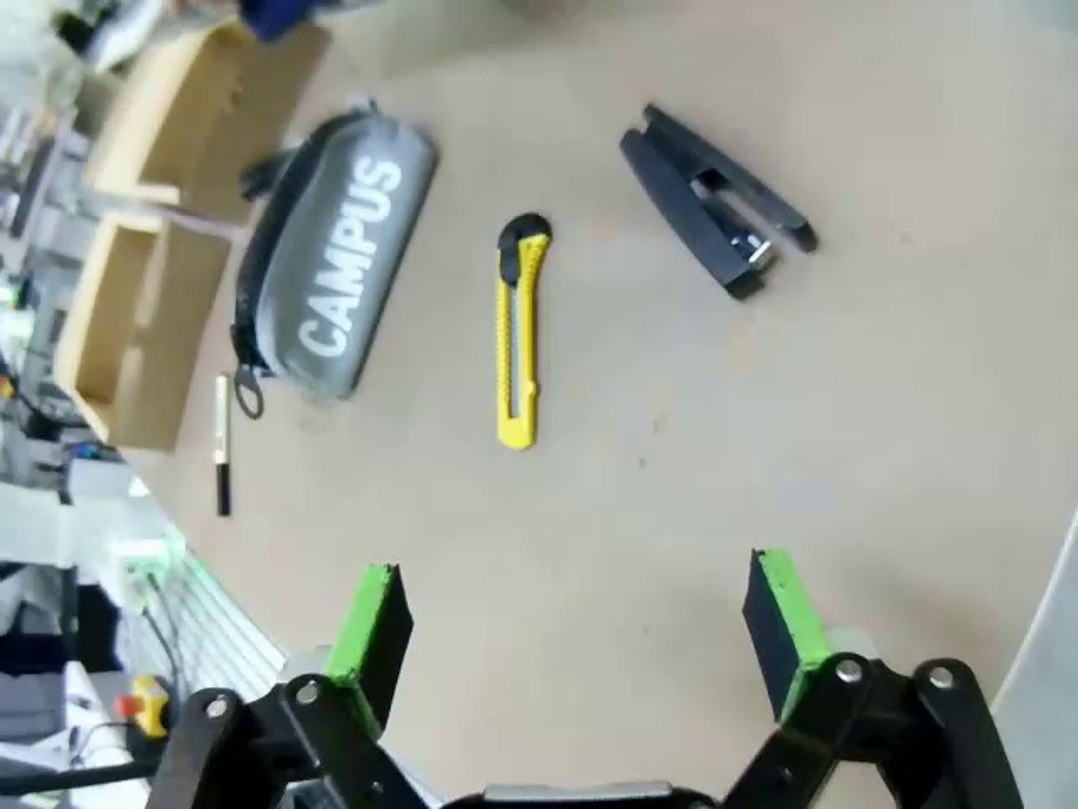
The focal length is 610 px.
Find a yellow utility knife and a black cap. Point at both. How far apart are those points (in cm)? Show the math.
Yellow utility knife: at (524, 329), depth ≈ 36.2 cm
Black cap: at (224, 491), depth ≈ 52.0 cm
Gap in the image plane ≈ 31.0 cm
Depth gap = 52.0 - 36.2 = 15.8 cm
Distance = √(gap in the image plane² + depth gap²) = √(31.0² + 15.8²) = 34.8 cm
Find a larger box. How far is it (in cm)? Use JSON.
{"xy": [145, 329], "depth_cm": 52.6}
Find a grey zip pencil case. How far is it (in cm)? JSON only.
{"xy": [327, 253], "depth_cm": 42.3}
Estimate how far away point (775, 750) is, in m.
0.08
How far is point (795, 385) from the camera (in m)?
0.28
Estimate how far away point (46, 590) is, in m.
2.02
